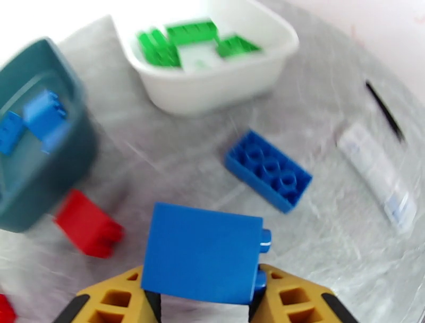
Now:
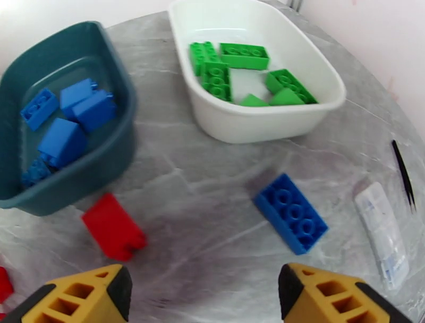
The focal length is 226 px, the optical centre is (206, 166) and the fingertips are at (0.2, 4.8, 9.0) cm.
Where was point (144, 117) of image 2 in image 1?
[105, 113]
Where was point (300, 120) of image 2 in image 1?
[256, 74]
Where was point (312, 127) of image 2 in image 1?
[272, 80]
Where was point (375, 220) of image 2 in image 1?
[365, 162]
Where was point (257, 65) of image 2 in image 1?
[206, 37]
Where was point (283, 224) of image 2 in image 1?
[262, 183]
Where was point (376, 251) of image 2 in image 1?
[375, 194]
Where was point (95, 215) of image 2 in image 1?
[68, 217]
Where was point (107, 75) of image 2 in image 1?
[64, 86]
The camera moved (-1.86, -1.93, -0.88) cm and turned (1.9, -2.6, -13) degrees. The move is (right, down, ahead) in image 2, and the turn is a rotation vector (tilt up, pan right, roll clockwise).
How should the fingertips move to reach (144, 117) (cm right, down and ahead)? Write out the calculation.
Same point in image 1: (105, 113)
Lens distortion: too large to triangulate
Depth ≈ 22.6 cm
Right of the camera ≈ -6.5 cm
Down from the camera ≈ -5.1 cm
Offset = (right, down, depth) − fingertips = (-6.5, -5.1, 22.6) − (0.2, 4.8, 9.0) = (-6.7, -9.9, 13.6) cm
Between the fingers? no
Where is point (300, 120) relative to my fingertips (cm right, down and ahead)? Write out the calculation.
Same point in image 1: (256, 74)
Lens distortion: too large to triangulate
Depth ≈ 17.8 cm
Right of the camera ≈ 8.1 cm
Down from the camera ≈ -3.9 cm
Offset = (right, down, depth) − fingertips = (8.1, -3.9, 17.8) − (0.2, 4.8, 9.0) = (7.9, -8.7, 8.8) cm
Between the fingers? no
